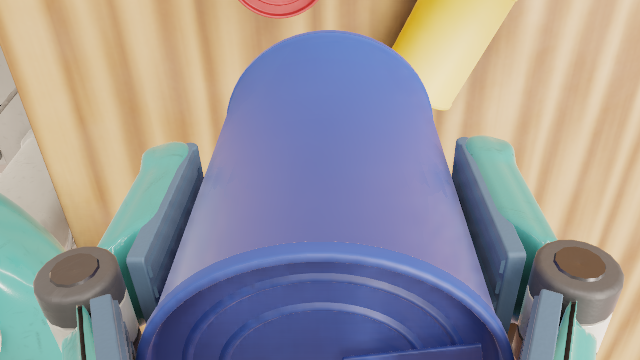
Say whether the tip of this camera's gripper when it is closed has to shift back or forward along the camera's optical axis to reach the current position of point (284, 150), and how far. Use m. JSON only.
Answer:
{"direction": "back", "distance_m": 0.029}

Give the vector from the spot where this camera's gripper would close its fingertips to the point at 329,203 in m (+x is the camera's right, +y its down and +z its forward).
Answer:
(0.000, -0.001, -0.045)

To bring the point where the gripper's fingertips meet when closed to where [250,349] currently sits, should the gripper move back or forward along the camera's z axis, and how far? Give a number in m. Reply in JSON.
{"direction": "back", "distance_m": 0.039}

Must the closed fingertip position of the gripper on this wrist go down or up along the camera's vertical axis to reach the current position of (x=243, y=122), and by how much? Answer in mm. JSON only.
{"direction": "up", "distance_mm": 19}

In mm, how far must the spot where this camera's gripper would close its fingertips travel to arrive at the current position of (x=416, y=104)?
35

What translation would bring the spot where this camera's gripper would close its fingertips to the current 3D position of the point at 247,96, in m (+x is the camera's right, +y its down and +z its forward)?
(-0.021, -0.027, 0.008)

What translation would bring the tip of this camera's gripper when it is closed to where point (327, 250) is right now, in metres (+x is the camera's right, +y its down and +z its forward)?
(-0.001, 0.005, -0.056)

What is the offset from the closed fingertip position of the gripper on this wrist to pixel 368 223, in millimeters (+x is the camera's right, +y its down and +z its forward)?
(6, 2, -49)

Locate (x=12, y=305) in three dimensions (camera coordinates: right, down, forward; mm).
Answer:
(-261, 106, 462)

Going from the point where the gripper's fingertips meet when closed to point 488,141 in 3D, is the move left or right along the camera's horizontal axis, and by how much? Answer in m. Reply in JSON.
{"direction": "right", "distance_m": 0.039}

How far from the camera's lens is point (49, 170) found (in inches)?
20.19

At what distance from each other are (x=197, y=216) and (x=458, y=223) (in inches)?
2.02

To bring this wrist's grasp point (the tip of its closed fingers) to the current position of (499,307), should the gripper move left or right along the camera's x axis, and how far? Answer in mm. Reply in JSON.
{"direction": "right", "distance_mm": 34}

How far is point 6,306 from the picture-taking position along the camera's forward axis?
18.10 inches

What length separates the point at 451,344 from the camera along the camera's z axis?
9.5cm

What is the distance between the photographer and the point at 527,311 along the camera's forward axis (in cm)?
10.3

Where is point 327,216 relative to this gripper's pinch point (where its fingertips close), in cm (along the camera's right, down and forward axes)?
(-0.1, 0.1, -4.8)

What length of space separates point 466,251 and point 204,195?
5.4 centimetres

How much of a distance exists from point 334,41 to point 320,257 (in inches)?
3.61

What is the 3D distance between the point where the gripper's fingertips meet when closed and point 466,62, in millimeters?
319
